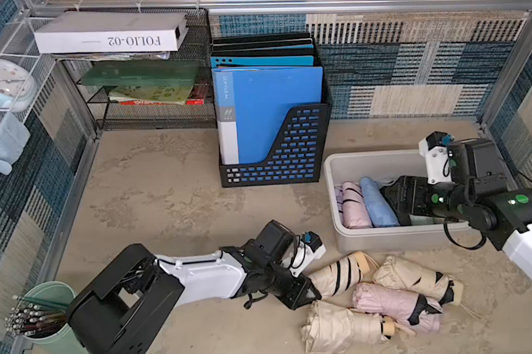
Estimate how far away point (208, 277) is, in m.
0.580
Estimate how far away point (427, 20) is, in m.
1.024
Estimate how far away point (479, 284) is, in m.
0.922
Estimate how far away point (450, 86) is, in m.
1.189
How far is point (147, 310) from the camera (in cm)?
47.2
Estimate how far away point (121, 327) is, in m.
0.475
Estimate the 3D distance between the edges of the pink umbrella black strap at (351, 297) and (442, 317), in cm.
18.5
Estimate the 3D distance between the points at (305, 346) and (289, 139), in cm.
44.6
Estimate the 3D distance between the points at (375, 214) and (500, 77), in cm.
55.9
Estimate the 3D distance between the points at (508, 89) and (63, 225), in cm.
126.7
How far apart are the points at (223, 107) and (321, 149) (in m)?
0.255
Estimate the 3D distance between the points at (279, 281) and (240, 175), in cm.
35.0
